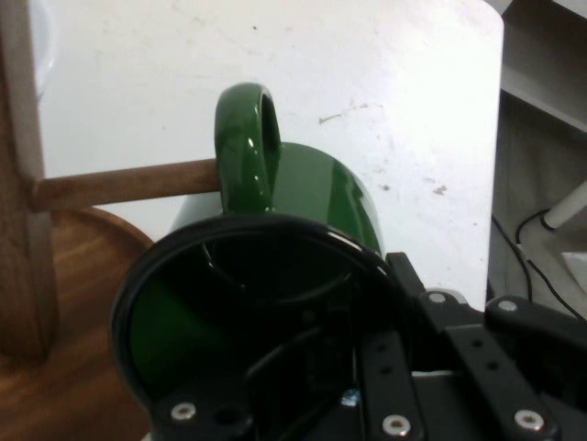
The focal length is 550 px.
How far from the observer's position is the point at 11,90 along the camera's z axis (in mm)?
130

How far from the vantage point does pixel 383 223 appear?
0.39 m

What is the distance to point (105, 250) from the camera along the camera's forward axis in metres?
0.29

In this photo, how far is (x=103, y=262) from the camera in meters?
0.29

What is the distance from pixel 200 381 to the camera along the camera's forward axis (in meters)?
0.12

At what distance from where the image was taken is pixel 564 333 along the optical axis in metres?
0.13

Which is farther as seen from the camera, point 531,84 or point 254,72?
point 531,84

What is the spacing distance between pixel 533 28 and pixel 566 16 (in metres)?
0.17

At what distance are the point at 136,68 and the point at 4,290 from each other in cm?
22.3

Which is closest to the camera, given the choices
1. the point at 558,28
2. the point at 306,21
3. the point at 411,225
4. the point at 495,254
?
the point at 411,225

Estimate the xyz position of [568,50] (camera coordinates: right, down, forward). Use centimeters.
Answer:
(68.5, -42.4, 139.9)

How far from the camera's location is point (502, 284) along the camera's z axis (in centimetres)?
119.1

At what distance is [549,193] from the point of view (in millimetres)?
1410

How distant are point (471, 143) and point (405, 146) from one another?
0.07 m

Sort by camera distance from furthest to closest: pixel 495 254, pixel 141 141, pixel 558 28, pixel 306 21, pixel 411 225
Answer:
pixel 558 28
pixel 495 254
pixel 306 21
pixel 411 225
pixel 141 141

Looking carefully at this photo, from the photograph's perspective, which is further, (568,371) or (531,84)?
(531,84)

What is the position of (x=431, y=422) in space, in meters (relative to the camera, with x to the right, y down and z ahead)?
(0.025, 0.037, 0.103)

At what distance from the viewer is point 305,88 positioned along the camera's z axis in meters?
0.43

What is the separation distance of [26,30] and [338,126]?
0.30 m

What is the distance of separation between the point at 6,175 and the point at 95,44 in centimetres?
26.0

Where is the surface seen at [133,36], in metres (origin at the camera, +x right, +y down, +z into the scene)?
(-0.113, -0.129, 0.394)

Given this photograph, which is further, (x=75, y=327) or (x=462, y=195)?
(x=462, y=195)

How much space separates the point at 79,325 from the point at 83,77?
172 mm
